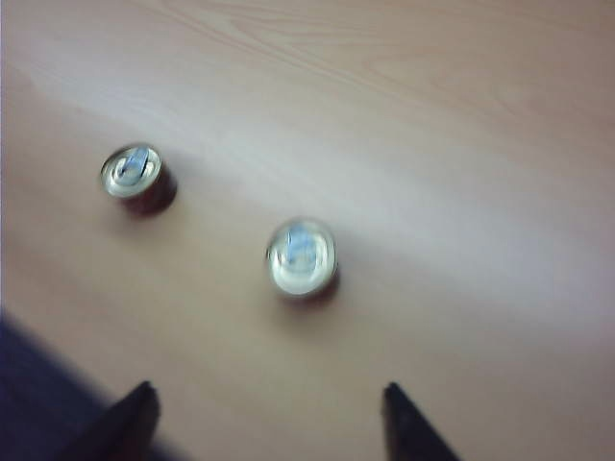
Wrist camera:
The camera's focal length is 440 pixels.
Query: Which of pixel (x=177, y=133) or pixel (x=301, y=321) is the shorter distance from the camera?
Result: That's pixel (x=301, y=321).
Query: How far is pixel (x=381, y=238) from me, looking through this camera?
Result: Roughly 36.3 cm.
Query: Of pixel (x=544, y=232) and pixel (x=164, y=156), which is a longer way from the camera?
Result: The more distant is pixel (x=164, y=156).
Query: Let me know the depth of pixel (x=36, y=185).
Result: Pixel (x=36, y=185) sits about 44.0 cm away.
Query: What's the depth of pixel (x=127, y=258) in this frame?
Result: 38.3 cm from the camera.
